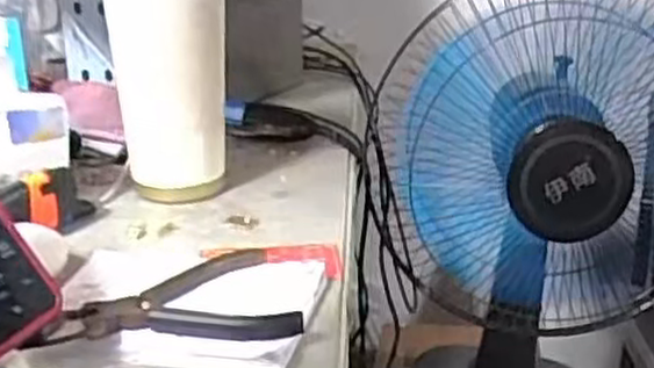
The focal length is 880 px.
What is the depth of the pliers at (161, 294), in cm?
50.0
